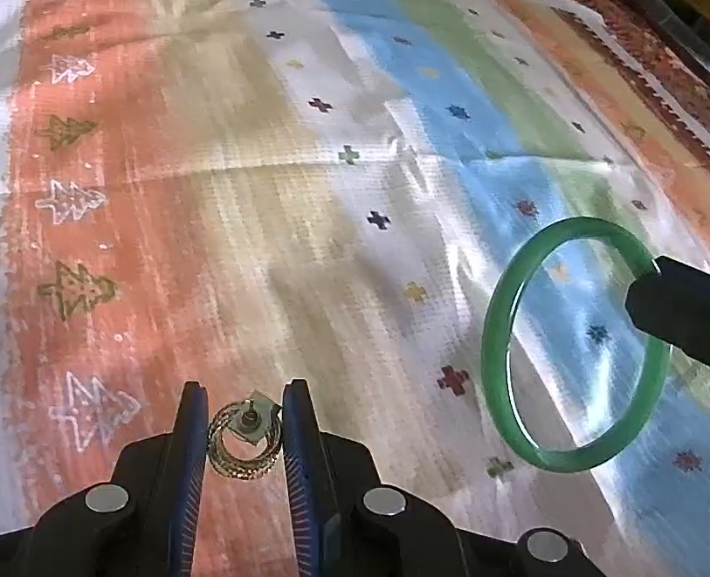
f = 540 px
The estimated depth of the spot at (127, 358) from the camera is 9.5 inches.
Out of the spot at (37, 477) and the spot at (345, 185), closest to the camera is the spot at (37, 477).
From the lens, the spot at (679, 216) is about 20.9 inches away.
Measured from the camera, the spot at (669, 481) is 11.8 inches away.
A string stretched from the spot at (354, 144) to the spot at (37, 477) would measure 11.9 inches.
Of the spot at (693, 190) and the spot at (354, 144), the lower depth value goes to the spot at (354, 144).
